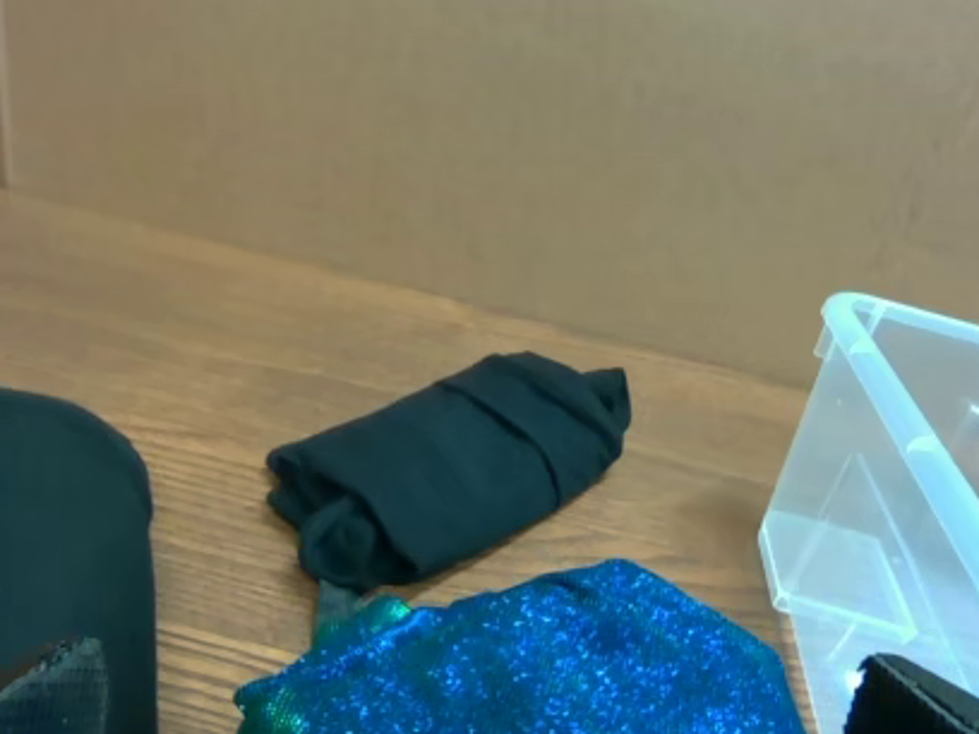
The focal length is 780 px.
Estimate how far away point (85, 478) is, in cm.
27.6
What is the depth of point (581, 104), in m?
0.549
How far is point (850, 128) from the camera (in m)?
0.539
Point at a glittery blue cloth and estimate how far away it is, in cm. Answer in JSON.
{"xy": [565, 706], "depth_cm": 21.7}
